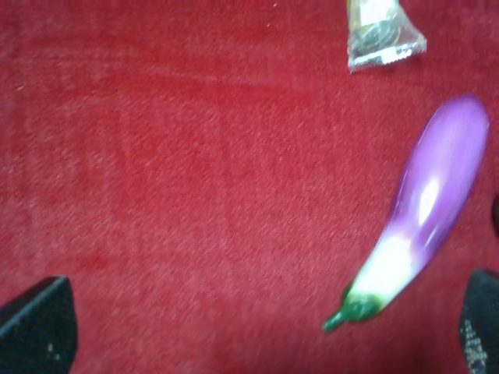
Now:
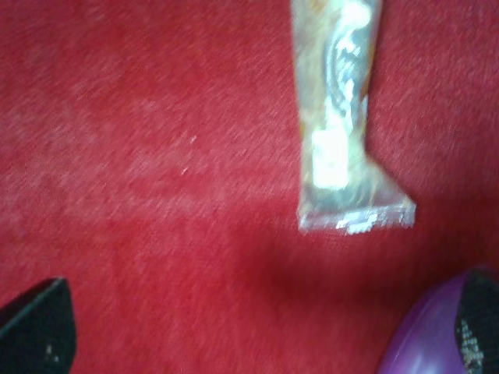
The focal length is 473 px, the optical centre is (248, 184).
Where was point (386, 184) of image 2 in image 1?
[408, 27]
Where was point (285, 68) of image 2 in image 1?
out of view
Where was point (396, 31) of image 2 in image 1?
out of view
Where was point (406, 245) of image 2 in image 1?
[415, 93]
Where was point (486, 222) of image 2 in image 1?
[465, 83]
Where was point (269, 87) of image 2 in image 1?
out of view
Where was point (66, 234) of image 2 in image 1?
[183, 60]
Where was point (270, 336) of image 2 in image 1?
[322, 151]
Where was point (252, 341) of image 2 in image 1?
[308, 153]
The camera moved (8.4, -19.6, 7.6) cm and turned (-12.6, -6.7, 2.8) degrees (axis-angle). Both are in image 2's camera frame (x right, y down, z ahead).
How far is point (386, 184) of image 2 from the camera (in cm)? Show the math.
In image 1: (408, 27)
Lens distortion: small
Corrected for the turn = (408, 27) rotated by (12.6, 6.7, -2.8) degrees = (483, -123)
Parallax in y = -123 - 184 = -307 px
Pixels from centre = -123 - 184 = -307 px
Depth = (focal length * move down - pixels from centre * move ahead) / parallax = (473 * (-19.6) - (-307) * 7.6) / (-307) = (-9270.8 - (-2333.2)) / (-307) = -6937.6 / (-307) = 22.6 cm
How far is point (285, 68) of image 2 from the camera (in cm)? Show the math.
In image 1: out of view, so can't triangulate
Depth by eye: about 25.2 cm
